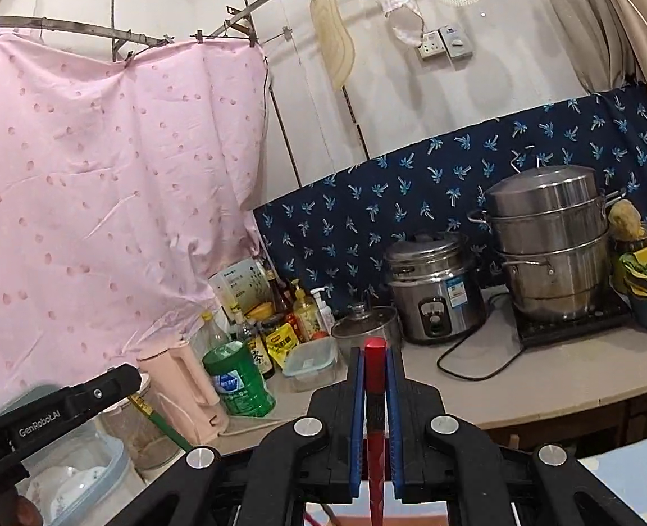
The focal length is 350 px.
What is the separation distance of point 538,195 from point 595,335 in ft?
1.134

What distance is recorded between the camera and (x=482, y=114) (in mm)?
981

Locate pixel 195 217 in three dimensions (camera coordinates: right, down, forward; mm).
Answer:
(-412, -144, 1058)

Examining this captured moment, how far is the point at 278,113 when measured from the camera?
4.164 feet

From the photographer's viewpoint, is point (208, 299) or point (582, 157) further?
point (208, 299)

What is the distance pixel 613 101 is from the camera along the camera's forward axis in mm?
671

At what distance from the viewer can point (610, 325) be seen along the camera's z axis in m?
0.563

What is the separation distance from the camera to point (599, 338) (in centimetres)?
56.8

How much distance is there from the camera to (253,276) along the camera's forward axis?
126.8 cm

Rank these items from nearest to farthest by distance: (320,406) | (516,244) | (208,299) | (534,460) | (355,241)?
(534,460)
(320,406)
(516,244)
(208,299)
(355,241)

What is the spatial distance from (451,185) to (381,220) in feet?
0.832

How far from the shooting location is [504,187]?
2.165 ft

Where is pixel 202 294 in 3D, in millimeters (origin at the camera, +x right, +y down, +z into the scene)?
(-396, 98, 1082)

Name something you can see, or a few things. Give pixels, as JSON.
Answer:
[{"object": "red chopstick", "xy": [376, 457]}]

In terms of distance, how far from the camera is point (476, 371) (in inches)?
26.62

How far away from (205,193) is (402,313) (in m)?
0.715

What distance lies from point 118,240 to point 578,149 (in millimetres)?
1303

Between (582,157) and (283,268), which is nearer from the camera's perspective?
(582,157)
